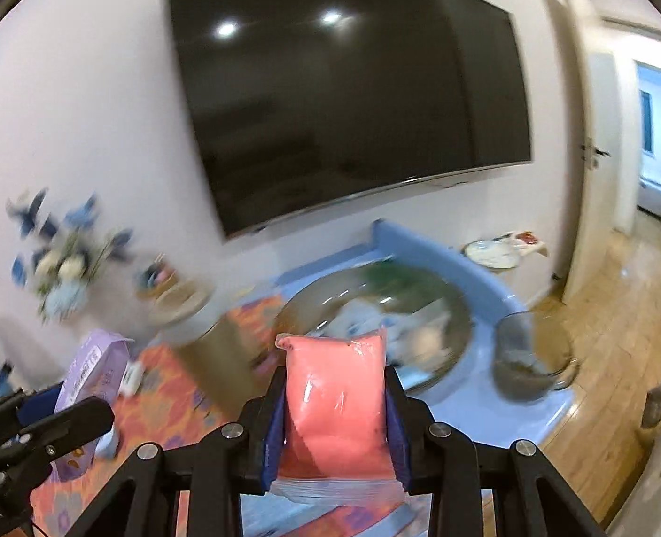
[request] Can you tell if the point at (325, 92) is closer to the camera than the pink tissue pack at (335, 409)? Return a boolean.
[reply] false
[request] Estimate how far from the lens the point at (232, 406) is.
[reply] ~28.4cm
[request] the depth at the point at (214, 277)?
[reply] ~59.5cm
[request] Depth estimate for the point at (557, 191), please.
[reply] ~109.2cm
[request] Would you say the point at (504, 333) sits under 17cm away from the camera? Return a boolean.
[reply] false
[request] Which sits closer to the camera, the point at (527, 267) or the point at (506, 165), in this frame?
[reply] the point at (506, 165)
